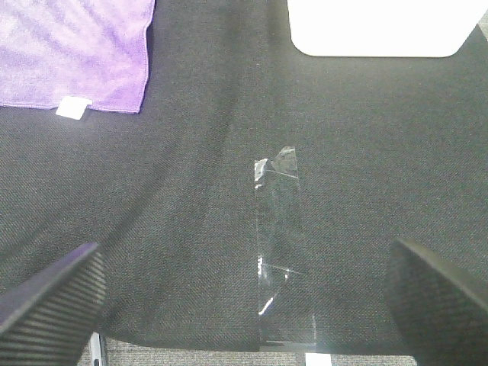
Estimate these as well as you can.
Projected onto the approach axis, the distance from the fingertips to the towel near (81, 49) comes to 39.4 centimetres.
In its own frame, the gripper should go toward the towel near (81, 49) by 18.9 centimetres to the left and 4.2 centimetres up.
